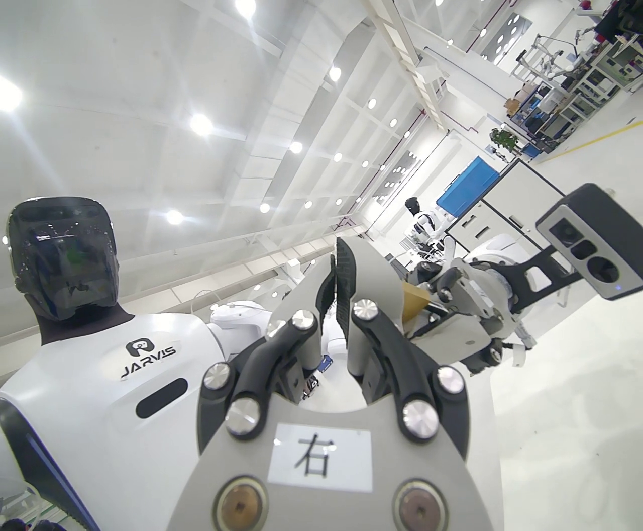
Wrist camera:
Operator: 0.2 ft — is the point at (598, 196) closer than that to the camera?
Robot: nope
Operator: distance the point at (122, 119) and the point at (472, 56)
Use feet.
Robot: 21.6 ft
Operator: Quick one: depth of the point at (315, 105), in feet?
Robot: 13.9 ft
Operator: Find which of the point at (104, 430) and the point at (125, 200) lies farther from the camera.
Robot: the point at (125, 200)
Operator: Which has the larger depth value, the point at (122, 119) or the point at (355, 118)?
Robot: the point at (355, 118)
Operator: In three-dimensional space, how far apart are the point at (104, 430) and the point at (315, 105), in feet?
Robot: 16.0 ft
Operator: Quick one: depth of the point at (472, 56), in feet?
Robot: 16.4 ft
